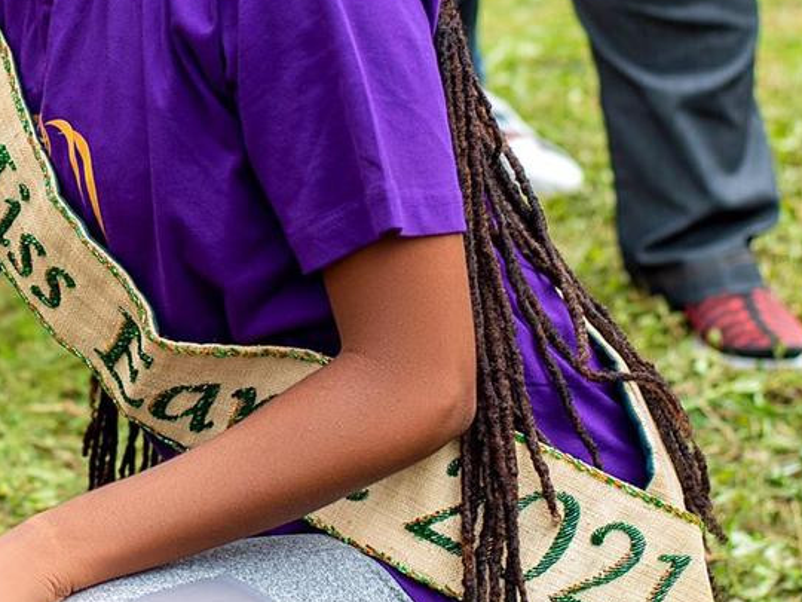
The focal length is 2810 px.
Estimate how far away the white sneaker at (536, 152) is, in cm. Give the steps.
Edge pixels: (488, 98), (584, 180)
Physical size parallel to the image plane ≈ 19.0 cm
Size in pixels = √((584 − 488)² + (180 − 98)²) = 126 px
Depth = focal length × physical size / size in pixels = 2810 × 19.0 / 126 = 423.7 cm
